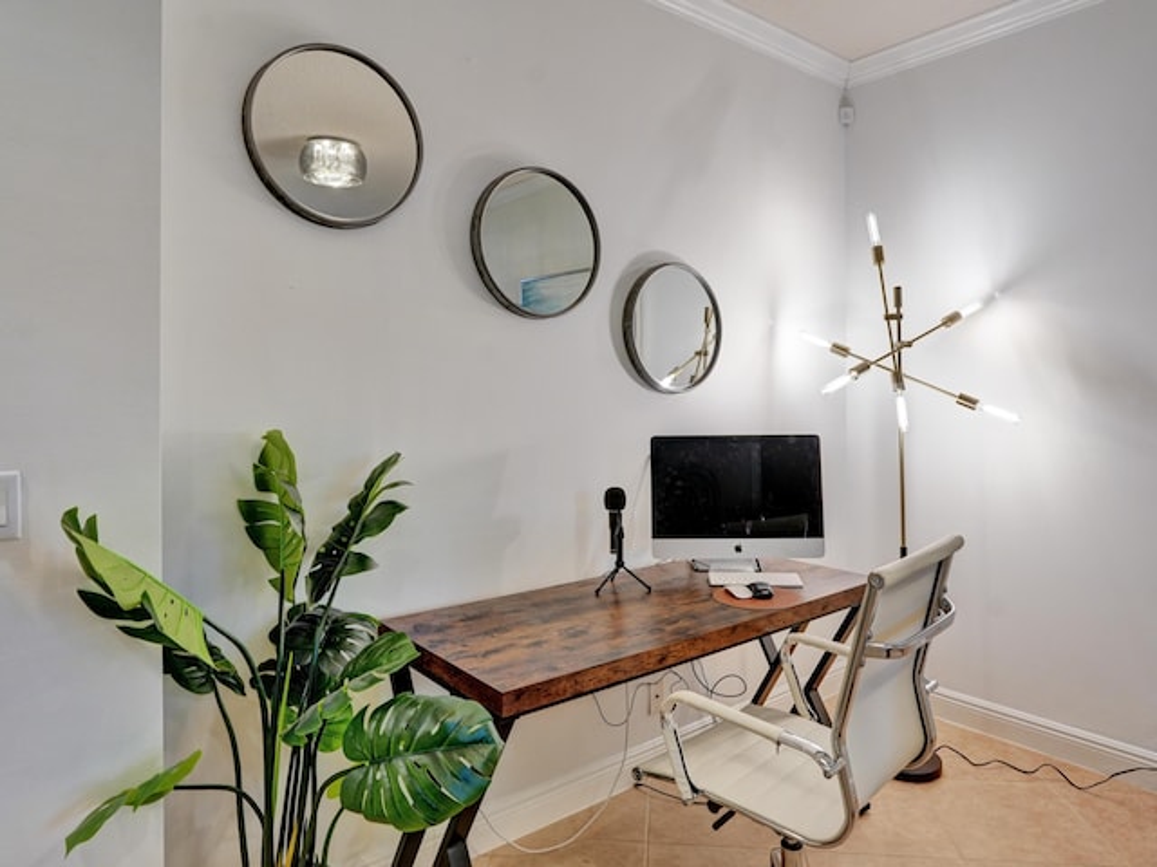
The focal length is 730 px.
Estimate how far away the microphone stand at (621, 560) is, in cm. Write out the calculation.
Edges: (610, 513), (649, 592)
Actual size parallel to the image plane ~ 26.7 cm
Apparent size = sqrt((649 - 610)**2 + (592 - 513)**2) = 88 px
Distance = focal length * actual size / apparent size = 730 * 26.7 / 88 = 221.5 cm
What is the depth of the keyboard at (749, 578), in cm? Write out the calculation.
Edges: (707, 578), (802, 579)
Actual size parallel to the image plane ~ 29.3 cm
Apparent size = sqrt((802 - 707)**2 + (579 - 578)**2) = 95 px
Distance = focal length * actual size / apparent size = 730 * 29.3 / 95 = 225.1 cm
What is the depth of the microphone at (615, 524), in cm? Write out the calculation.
Edges: (615, 486), (614, 553)
Actual size parallel to the image plane ~ 20.1 cm
Apparent size = sqrt((615 - 614)**2 + (553 - 486)**2) = 67 px
Distance = focal length * actual size / apparent size = 730 * 20.1 / 67 = 219.0 cm
